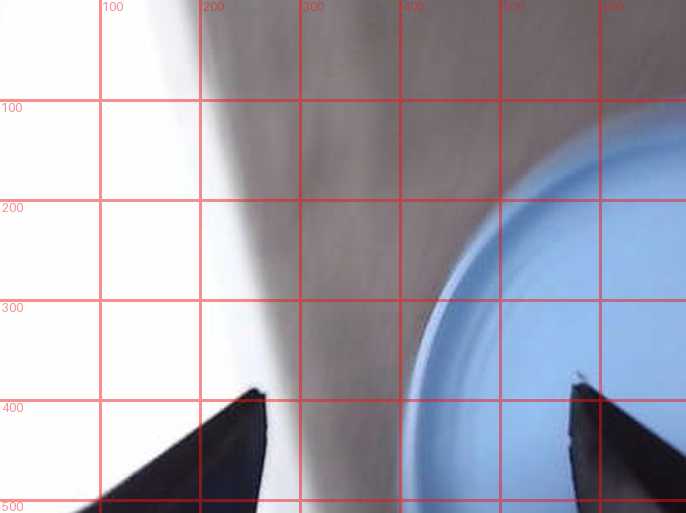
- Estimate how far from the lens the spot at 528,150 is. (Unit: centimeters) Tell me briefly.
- Approximately 25.0 centimetres.
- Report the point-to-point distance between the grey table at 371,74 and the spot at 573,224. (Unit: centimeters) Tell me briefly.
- Looks like 8.3 centimetres.
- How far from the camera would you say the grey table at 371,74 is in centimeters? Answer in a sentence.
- It's 25.6 centimetres away.
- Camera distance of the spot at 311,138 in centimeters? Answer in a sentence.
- I'd say 25.3 centimetres.
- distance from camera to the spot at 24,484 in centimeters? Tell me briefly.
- Depth: 24.1 centimetres.
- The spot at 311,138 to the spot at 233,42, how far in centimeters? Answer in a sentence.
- It's about 4.2 centimetres.
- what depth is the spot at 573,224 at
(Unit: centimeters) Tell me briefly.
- About 23.1 centimetres.
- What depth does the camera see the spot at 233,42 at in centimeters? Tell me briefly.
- Approximately 25.8 centimetres.
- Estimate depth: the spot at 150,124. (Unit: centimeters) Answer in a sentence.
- It's 25.5 centimetres away.
